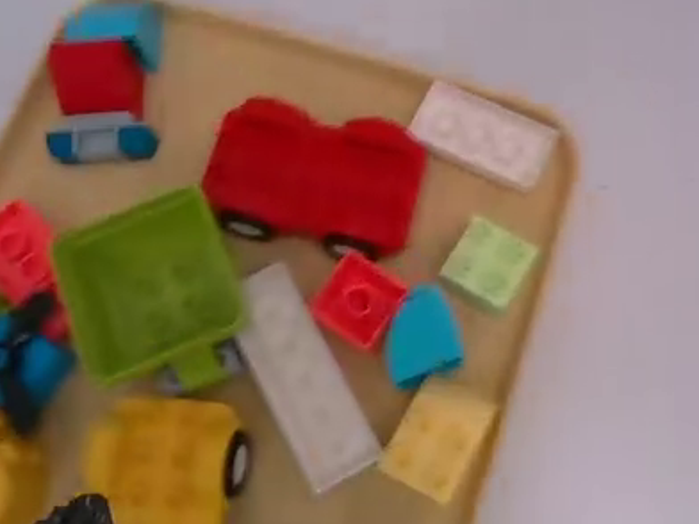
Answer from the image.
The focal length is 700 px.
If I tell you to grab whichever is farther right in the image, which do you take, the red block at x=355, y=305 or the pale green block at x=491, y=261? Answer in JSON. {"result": "the pale green block"}
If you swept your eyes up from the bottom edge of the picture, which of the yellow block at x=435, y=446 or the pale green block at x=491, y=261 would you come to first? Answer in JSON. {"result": "the yellow block"}
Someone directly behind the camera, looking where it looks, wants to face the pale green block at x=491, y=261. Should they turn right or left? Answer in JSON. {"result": "right"}
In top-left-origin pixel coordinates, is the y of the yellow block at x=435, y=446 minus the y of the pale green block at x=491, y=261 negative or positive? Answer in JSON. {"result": "positive"}
